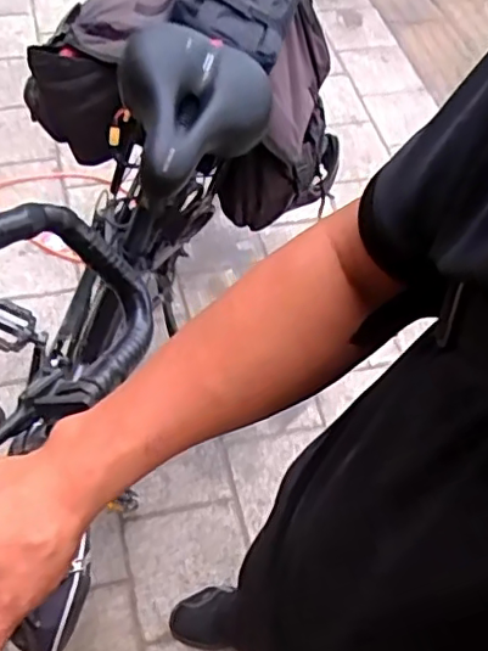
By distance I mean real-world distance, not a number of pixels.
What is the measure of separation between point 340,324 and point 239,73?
0.56 metres

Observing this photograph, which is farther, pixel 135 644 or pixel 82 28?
pixel 135 644

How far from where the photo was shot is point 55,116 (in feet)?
3.55

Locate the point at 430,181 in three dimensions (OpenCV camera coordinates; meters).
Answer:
(0.089, -0.069, 0.339)

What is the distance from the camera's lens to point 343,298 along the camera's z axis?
0.41 m

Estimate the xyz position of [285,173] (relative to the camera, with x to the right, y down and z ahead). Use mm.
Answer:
(69, -260, 1199)

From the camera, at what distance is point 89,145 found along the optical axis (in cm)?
117.9

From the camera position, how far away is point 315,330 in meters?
0.42

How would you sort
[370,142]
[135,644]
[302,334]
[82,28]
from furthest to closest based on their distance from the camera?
[370,142], [135,644], [82,28], [302,334]

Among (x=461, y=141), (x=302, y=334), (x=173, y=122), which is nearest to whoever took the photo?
(x=461, y=141)

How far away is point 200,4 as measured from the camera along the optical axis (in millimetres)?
915

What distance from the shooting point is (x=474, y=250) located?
272mm

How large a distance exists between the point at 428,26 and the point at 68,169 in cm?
133.1

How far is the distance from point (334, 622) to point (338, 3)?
2.41 m

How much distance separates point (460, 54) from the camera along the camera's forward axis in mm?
2359

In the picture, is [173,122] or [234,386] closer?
[234,386]

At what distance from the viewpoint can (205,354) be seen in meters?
0.42

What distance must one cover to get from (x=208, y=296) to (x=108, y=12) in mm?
852

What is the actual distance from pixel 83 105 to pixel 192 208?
0.25 metres

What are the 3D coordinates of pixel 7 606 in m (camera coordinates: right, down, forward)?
(-0.148, 0.176, 0.414)

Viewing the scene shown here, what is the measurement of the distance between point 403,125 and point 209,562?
151.4 cm

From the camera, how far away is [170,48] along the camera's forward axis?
84.4 centimetres

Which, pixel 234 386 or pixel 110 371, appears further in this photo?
pixel 110 371
